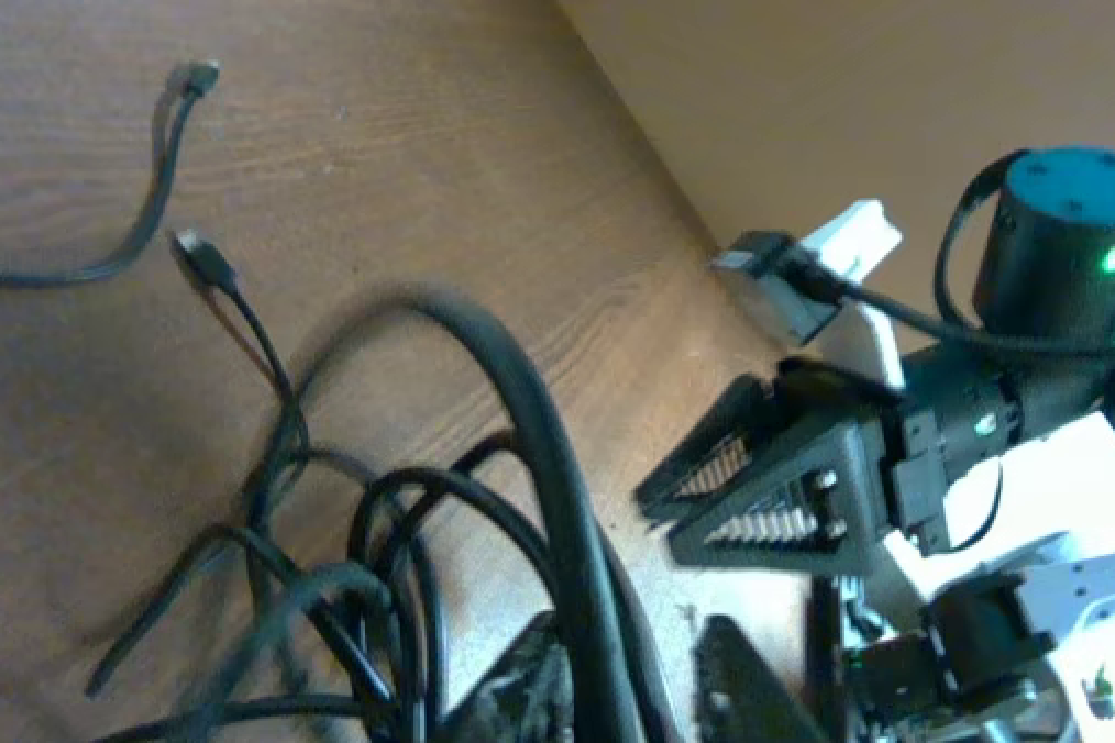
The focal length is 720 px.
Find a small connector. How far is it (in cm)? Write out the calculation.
Location: (199, 253)
Edges: (181, 233), (231, 294)
Apparent span = √((231 - 181)² + (294 - 233)²) = 79 px
Physical span ≈ 2.9 cm
Depth = focal length · physical span / apparent span = 720 · 2.9 / 79 = 26.4 cm
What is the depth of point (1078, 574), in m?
0.482
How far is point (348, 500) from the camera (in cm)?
27.9
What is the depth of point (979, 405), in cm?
28.2
